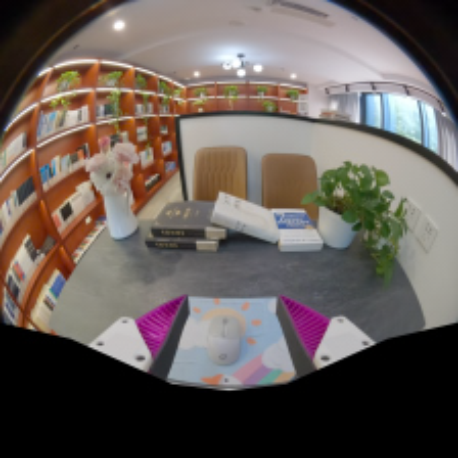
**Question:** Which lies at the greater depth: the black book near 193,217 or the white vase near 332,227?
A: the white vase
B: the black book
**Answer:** B

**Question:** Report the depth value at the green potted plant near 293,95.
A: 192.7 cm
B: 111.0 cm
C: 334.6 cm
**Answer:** C

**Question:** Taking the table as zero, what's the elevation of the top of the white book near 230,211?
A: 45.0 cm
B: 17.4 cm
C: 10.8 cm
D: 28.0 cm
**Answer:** C

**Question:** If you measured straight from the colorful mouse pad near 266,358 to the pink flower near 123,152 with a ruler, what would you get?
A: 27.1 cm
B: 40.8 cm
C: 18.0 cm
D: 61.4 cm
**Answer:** D

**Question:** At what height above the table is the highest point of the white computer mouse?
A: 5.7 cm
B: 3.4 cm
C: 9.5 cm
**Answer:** B

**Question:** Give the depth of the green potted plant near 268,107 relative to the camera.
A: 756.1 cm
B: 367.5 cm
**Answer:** B

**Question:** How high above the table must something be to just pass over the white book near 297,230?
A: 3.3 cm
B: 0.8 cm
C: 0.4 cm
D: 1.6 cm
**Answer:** A

